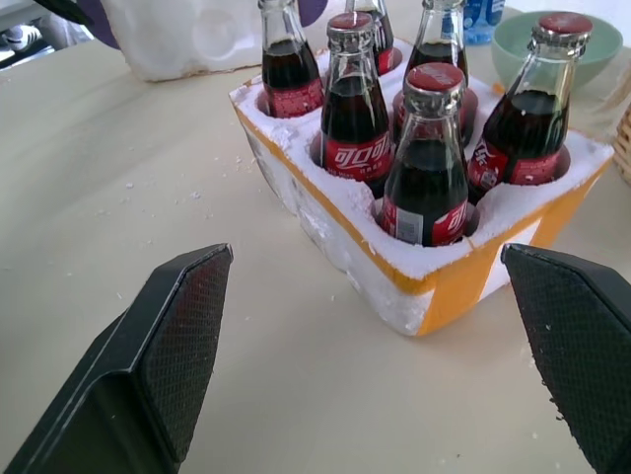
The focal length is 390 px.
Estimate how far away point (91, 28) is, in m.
0.51
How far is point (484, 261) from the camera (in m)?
0.23
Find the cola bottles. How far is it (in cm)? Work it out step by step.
Position in the image: (425, 163)
Edge pixels: (418, 243), (450, 64)
Apparent size = sqrt((450 - 418)**2 + (243 - 64)**2) = 182 px
Real size ~ 9.7 cm
Distance = focal length * real size / apparent size = 390 * 9.7 / 182 = 20.8 cm
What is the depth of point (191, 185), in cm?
42.9
